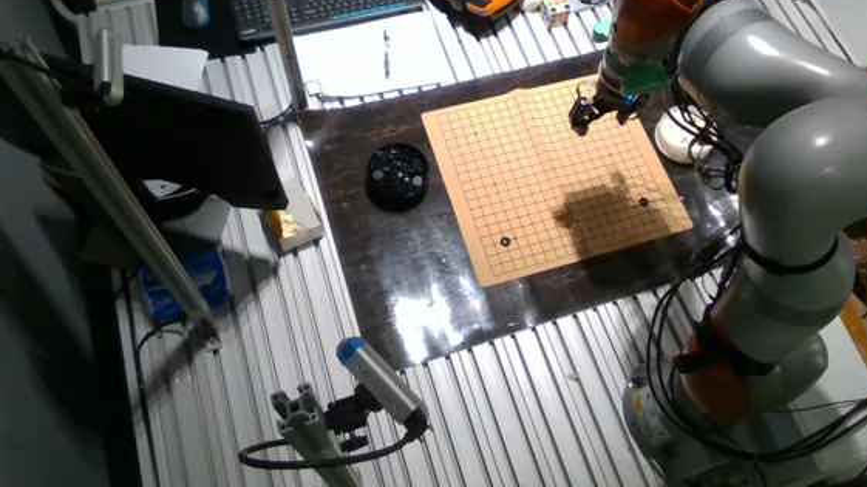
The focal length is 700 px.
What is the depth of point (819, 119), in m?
0.719
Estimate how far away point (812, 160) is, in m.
0.696
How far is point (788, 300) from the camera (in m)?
0.836
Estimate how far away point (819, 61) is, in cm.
79.9
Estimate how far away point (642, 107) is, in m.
1.303
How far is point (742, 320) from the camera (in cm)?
90.1
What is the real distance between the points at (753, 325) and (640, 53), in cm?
43.8
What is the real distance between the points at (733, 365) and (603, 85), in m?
0.519
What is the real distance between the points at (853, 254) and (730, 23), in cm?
30.9
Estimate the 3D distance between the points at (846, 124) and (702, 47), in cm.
21.5
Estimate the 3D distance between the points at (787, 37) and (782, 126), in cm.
15.0
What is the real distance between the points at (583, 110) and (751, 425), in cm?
57.8
